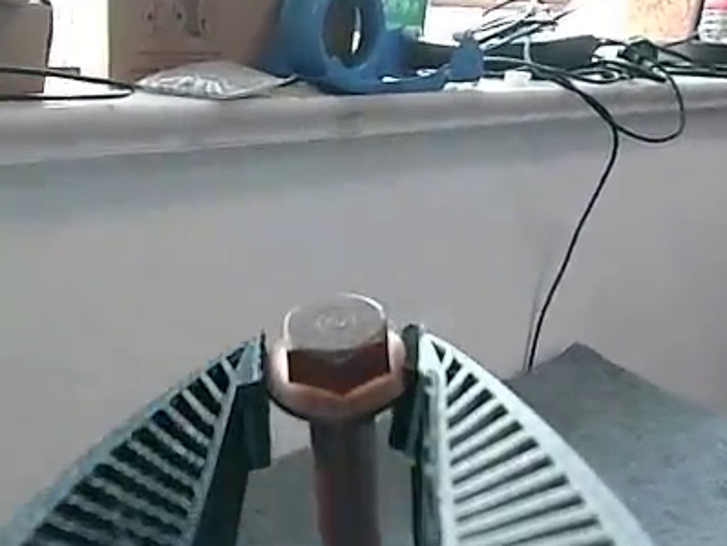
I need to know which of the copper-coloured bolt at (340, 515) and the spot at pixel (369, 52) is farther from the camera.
the spot at pixel (369, 52)

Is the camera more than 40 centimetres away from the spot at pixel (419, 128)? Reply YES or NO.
YES

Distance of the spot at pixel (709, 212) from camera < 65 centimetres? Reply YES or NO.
NO

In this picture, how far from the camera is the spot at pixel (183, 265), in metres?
0.507 metres

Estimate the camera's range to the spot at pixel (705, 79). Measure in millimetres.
746 millimetres

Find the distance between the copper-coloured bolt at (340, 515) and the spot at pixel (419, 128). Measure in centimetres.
46.0 centimetres

